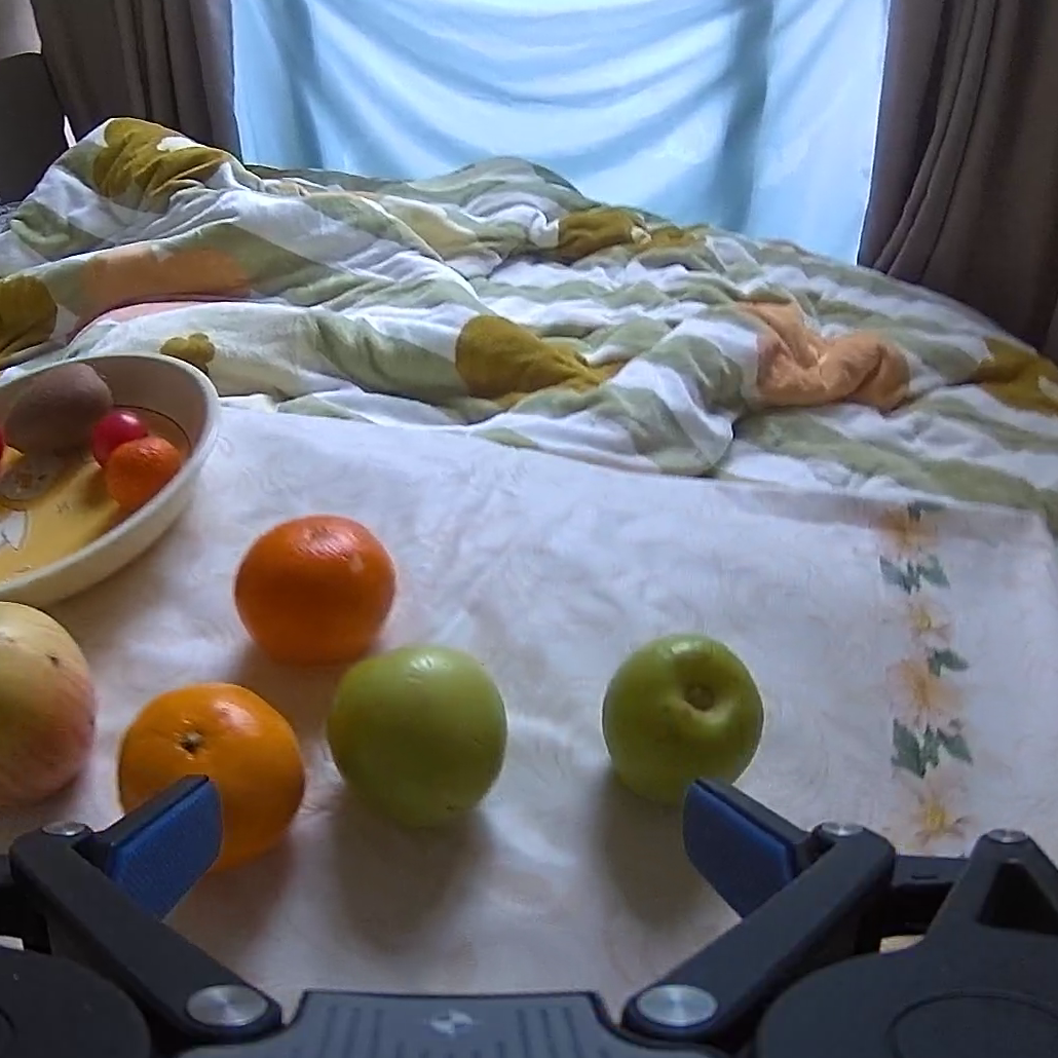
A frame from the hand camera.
Q: For someone facing the camera, would it be right to tell them the small orange at <139, 469> is on their left compared to the green apple at <418, 719>?
A: No.
Q: If this photo were cropped to just its right half, would most of the bowl at <150, 381> survive the crop?
A: No.
Q: To crop this photo so the green apple at <418, 719> stays in but the small orange at <139, 469> is cut off, which side should I trim from, left or right?
A: Left.
Q: If this were one lens of a stereo pair, which would show the larger disparity between left and right images: the green apple at <418, 719> or the small orange at <139, 469>?
A: The green apple.
